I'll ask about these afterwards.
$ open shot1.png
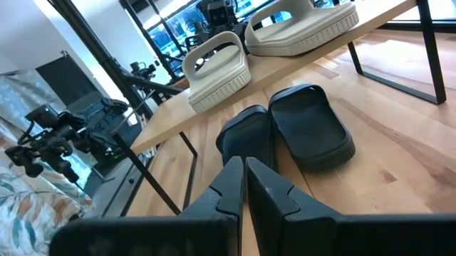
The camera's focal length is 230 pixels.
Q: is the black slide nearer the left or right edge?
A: right
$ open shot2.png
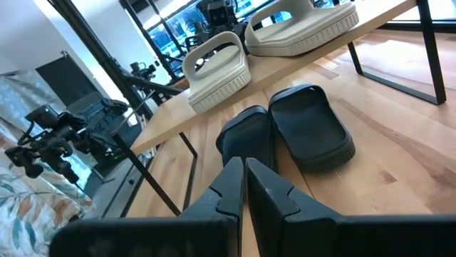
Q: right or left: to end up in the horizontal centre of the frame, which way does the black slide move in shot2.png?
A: left
